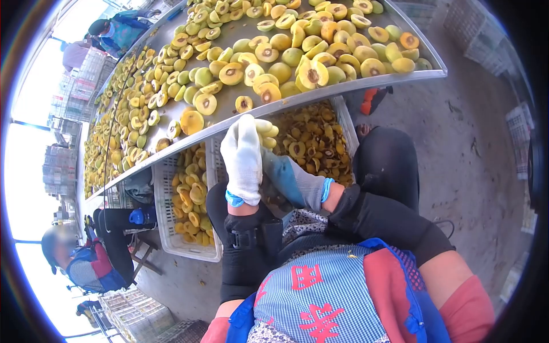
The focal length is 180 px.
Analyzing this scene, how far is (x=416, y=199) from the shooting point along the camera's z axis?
0.240m

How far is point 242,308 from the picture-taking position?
187mm

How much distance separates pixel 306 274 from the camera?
20.1 centimetres

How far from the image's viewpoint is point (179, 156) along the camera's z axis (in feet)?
2.655

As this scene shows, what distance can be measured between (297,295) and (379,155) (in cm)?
24.9

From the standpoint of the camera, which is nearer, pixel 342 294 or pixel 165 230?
pixel 342 294

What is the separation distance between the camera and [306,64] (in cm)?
30.4

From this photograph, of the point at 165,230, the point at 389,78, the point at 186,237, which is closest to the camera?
the point at 389,78

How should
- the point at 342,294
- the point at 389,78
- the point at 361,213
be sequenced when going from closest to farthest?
the point at 342,294, the point at 361,213, the point at 389,78

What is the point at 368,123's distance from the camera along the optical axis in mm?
684

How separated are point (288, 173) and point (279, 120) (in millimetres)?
450

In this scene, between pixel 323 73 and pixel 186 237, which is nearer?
pixel 323 73

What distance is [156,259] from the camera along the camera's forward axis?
1.041 meters

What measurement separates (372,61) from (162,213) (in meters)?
0.944

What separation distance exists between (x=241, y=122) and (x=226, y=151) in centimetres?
5.2

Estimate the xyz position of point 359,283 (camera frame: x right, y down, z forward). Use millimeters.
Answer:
(93, 125, 145)

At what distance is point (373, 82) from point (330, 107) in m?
0.366

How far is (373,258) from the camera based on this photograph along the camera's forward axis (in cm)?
17.8

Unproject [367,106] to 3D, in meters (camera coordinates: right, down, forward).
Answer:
(0.385, -0.258, 0.623)

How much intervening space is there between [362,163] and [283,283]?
251 mm

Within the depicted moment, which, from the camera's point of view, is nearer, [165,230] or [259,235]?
[259,235]

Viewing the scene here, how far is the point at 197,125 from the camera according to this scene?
1.395ft

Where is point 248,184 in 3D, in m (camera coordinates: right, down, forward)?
(-0.039, 0.024, 0.270)
